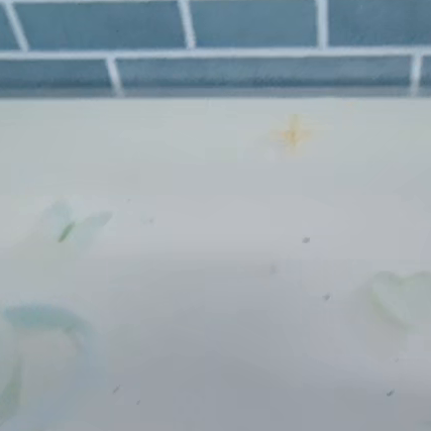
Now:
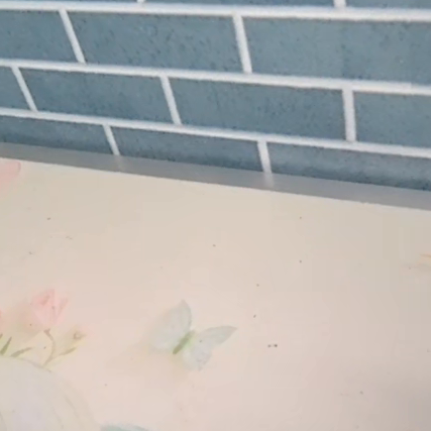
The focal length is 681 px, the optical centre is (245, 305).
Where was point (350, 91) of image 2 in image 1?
[185, 0]
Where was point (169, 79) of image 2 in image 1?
[12, 4]
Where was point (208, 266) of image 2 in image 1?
[79, 168]
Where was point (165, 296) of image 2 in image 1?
[42, 198]
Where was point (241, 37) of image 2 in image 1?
out of view
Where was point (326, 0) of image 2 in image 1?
out of view
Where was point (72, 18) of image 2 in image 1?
out of view
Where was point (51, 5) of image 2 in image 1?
out of view
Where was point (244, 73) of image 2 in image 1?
out of view
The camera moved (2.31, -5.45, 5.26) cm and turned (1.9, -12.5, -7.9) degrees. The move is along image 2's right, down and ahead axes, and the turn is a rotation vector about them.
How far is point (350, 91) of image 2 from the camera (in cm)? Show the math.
Match in image 1: (185, 0)
Lens distortion: small, but non-square pixels can throw off triangulation
Estimated depth ≈ 40.7 cm
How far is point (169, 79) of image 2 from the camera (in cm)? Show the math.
Match in image 1: (12, 4)
Lens distortion: small, but non-square pixels can throw off triangulation
Estimated depth ≈ 45.7 cm
